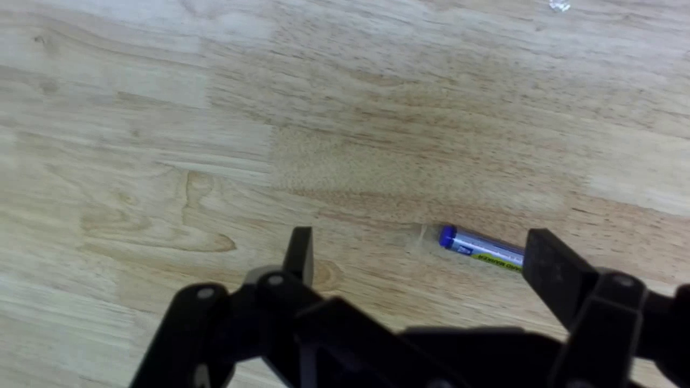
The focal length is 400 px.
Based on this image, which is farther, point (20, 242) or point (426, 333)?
point (20, 242)

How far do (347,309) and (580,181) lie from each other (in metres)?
0.251

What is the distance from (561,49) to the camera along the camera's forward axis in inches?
10.09

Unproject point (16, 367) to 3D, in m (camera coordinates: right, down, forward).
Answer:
(-0.356, 0.184, 0.427)

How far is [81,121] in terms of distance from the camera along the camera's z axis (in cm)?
32.6

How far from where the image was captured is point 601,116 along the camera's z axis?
0.265 meters

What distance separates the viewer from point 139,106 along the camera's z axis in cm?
31.4

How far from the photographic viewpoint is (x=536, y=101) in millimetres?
268

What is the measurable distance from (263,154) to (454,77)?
0.152m

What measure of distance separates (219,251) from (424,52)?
0.762ft

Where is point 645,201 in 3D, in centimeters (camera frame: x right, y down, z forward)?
(21.0, 0.3, 27.8)

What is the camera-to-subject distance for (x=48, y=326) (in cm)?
40.1

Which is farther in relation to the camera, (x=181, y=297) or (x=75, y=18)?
(x=75, y=18)

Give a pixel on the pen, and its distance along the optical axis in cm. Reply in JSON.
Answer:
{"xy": [480, 250], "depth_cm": 28.8}

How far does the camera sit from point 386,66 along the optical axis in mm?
276

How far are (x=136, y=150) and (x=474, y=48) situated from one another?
0.893 feet

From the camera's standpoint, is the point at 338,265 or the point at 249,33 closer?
the point at 249,33

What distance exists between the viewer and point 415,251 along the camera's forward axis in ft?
1.039
